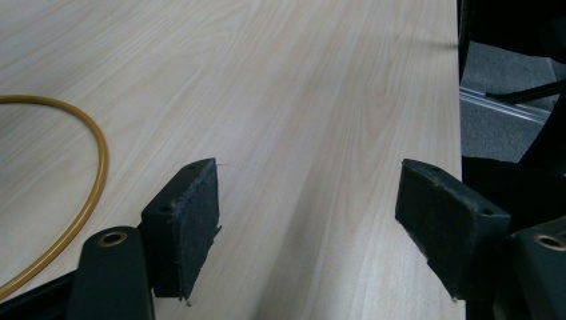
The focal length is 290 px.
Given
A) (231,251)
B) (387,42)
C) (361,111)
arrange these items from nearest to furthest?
1. (231,251)
2. (361,111)
3. (387,42)

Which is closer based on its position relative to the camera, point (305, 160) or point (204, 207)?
point (204, 207)

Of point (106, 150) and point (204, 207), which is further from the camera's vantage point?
point (106, 150)

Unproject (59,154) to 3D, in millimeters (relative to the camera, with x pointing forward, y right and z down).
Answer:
(193, -151, -4)

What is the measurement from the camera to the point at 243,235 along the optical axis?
172 mm

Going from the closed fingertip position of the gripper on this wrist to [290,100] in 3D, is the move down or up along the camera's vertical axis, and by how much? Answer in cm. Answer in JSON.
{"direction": "up", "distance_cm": 5.7}

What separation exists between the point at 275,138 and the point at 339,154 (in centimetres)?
4.9

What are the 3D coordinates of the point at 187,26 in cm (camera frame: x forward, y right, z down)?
(29.4, -9.8, -13.7)

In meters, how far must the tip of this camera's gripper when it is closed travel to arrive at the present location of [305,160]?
0.095

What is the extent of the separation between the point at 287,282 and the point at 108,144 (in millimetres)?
153

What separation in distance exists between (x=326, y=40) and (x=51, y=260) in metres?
0.287

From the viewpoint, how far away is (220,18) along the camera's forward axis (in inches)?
12.10

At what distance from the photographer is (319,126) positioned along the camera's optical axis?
0.229 metres

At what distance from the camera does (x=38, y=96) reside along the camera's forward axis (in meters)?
0.216

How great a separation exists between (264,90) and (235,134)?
0.181ft

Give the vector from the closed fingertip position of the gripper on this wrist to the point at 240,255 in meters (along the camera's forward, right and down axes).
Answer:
(0.052, -0.034, 0.047)

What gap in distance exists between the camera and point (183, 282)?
7.3cm

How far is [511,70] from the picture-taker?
149.6cm

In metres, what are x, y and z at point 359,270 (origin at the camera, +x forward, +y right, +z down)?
(0.166, 0.044, 0.063)

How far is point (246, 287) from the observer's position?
0.155m

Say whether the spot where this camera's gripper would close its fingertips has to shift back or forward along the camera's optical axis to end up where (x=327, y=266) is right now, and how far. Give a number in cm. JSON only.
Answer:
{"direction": "forward", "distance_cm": 5.2}

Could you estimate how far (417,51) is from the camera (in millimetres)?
305

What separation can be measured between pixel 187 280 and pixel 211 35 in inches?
10.55

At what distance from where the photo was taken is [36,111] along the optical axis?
0.212 metres

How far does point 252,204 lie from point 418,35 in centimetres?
27.9

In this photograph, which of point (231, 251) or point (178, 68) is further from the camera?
point (178, 68)

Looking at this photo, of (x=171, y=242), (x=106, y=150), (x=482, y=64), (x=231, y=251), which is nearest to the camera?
(x=171, y=242)
